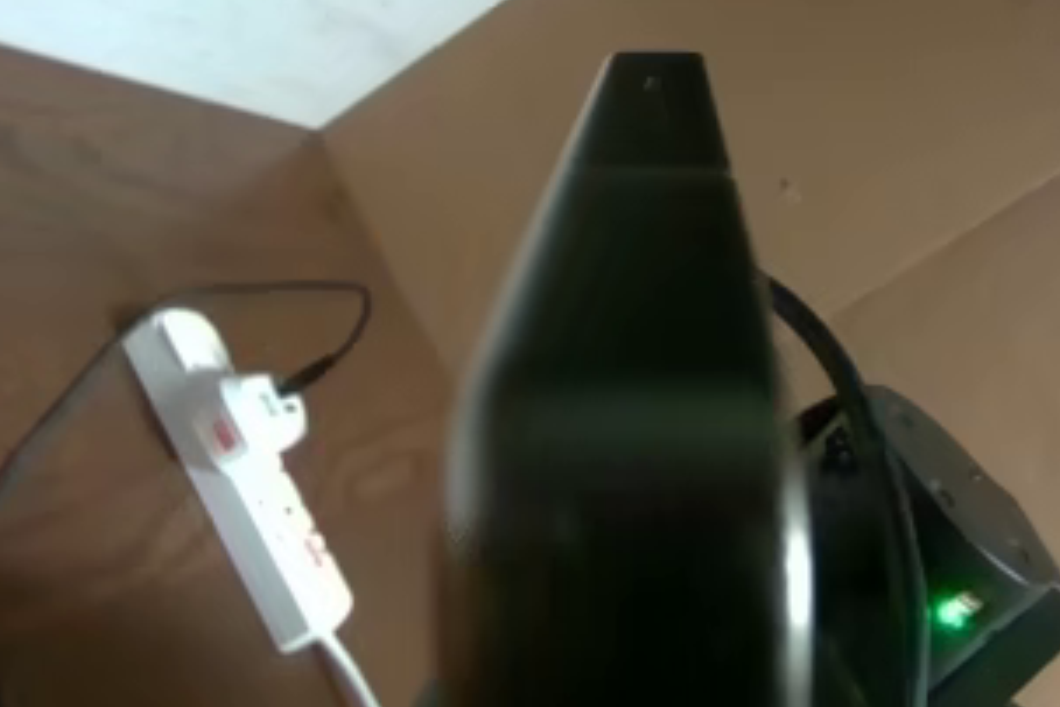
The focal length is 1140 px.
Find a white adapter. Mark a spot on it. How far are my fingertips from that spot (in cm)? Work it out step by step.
Where the fingertips would meet: pixel (658, 593), depth ≈ 9.5 cm
White adapter: pixel (229, 418), depth ≈ 62.9 cm
Ahead = object depth − fingertip depth = 62.9 − 9.5 = 53.4 cm
Right of the fingertips ≈ -24.3 cm
Down from the fingertips ≈ 9.2 cm
Total distance = √(ahead² + right² + down²) = √(53.4² + (-24.3)² + 9.2²) = 59.4 cm
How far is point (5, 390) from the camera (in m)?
0.552
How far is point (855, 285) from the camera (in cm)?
99.6
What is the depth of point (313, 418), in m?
0.807
